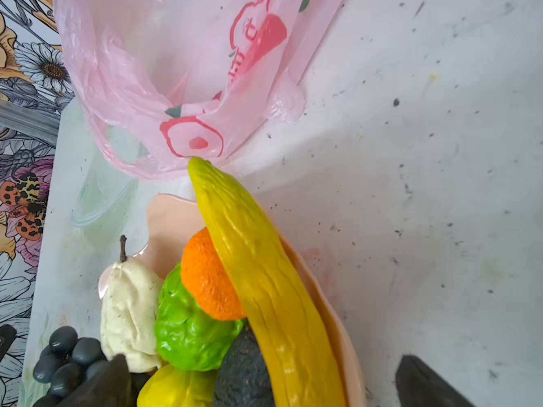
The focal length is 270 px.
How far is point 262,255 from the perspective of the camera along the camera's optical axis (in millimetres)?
115

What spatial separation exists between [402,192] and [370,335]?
0.284 feet

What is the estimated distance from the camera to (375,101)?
0.653 feet

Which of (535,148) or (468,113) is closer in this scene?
(535,148)

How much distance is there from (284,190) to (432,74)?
124mm

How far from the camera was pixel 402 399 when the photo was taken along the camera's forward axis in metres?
0.090

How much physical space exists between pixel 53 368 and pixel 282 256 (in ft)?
0.661

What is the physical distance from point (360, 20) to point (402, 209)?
14.4cm

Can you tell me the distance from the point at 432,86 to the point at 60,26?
34.8cm

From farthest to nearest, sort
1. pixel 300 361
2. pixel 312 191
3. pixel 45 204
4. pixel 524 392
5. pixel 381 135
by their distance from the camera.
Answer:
pixel 45 204 > pixel 312 191 > pixel 381 135 > pixel 524 392 > pixel 300 361

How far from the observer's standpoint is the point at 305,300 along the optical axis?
11.5 cm

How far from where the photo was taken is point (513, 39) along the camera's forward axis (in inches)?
6.29

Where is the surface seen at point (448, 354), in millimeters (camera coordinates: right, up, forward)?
(94, -75, 146)

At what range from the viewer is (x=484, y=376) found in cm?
13.6

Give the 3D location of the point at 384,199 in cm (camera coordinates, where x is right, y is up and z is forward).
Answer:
(7.4, 0.2, 18.2)

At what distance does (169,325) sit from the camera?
0.521ft

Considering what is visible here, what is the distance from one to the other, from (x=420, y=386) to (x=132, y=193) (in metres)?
0.393

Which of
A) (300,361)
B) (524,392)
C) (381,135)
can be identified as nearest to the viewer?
(300,361)

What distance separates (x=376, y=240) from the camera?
179 mm

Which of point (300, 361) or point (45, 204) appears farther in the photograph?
point (45, 204)

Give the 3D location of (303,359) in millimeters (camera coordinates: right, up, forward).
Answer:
(13, -58, 107)

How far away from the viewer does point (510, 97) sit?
15.5 cm

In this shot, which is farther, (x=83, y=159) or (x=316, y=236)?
(x=83, y=159)
